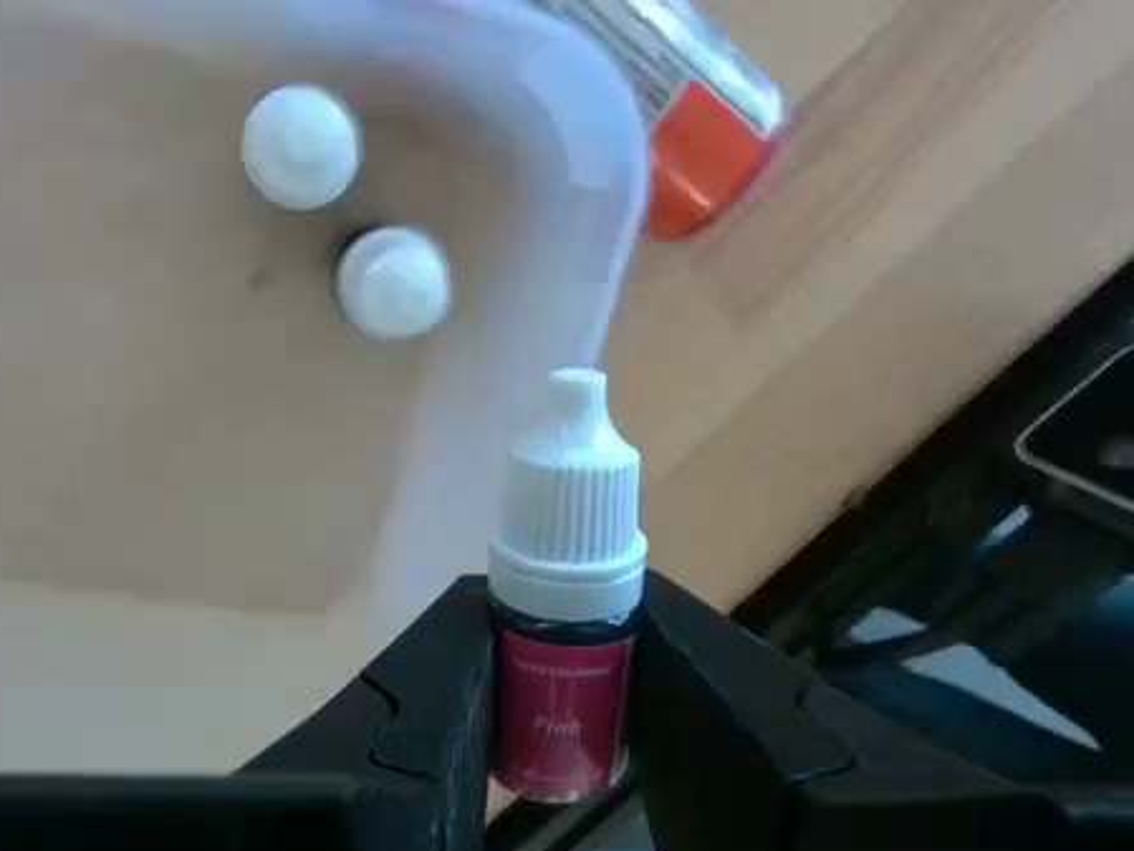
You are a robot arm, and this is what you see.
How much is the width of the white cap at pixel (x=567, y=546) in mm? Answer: about 14 mm
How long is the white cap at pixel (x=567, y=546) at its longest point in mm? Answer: about 27 mm
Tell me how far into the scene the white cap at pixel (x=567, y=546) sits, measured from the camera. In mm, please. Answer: about 87 mm
